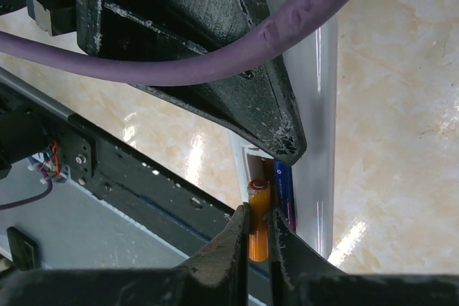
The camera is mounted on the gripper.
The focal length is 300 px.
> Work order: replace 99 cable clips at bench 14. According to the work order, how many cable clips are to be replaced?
99 cable clips
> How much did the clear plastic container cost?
Can't tell from the photo
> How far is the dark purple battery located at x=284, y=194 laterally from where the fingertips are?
0.4 inches to the right
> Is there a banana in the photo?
No, there isn't
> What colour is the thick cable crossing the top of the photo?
The thick cable is purple.
